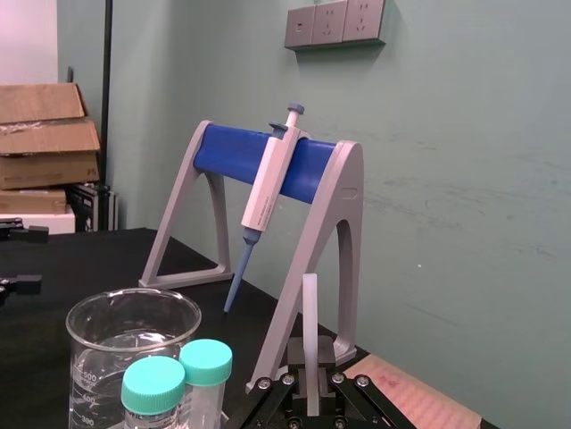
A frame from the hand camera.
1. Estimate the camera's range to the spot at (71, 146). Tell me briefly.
From where the picture was taken, the spot at (71, 146) is about 166.3cm away.
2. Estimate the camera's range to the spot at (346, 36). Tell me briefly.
From where the picture was taken, the spot at (346, 36) is about 75.1cm away.
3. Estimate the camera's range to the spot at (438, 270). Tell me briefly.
From where the picture was taken, the spot at (438, 270) is about 68.3cm away.
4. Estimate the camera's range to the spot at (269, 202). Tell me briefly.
From where the picture was taken, the spot at (269, 202) is about 38.8cm away.
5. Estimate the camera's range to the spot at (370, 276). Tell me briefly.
From where the picture was taken, the spot at (370, 276) is about 78.7cm away.
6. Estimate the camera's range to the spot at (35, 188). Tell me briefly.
From where the picture was taken, the spot at (35, 188) is about 167.4cm away.
